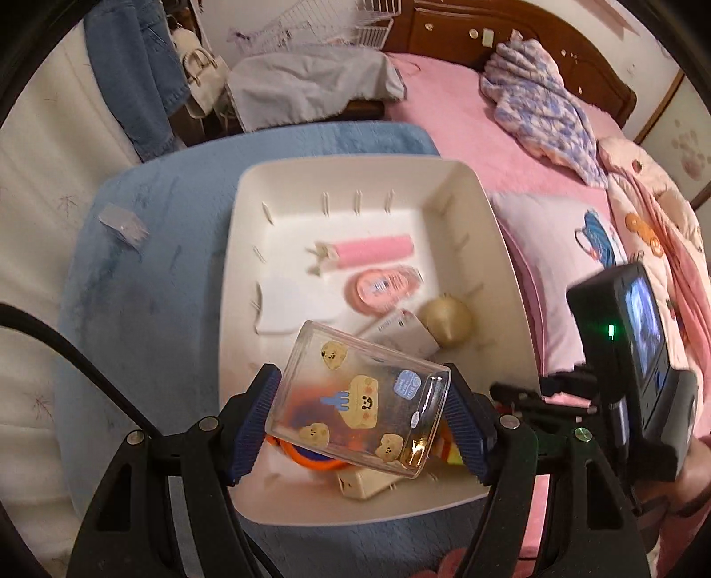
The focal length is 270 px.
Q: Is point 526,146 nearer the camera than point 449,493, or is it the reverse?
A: Point 449,493 is in front.
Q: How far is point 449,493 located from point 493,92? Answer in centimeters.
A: About 105.8 cm apart.
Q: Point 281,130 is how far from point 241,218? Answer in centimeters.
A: Best guess: 25.8 cm.
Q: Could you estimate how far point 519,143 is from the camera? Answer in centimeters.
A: Estimated at 62.3 cm.
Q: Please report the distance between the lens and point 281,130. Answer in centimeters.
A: 38.5 cm or so.
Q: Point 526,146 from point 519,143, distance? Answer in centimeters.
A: Around 2.5 cm.
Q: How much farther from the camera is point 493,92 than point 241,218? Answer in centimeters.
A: Around 41.4 cm, I think.
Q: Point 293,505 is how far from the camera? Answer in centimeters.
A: Somewhere near 16.2 cm.
